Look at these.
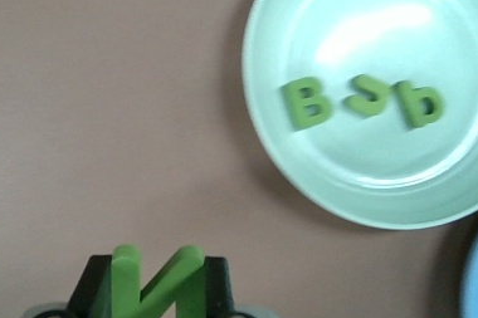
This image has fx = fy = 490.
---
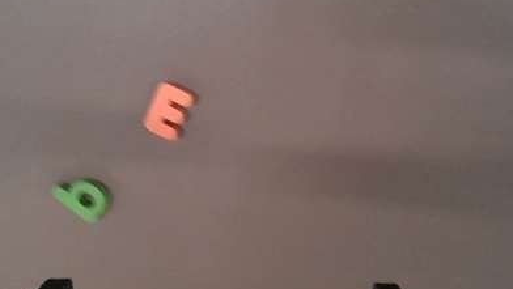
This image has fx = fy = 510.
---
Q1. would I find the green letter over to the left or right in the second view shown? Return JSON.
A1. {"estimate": "left"}

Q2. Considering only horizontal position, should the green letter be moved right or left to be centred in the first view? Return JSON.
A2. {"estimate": "left"}

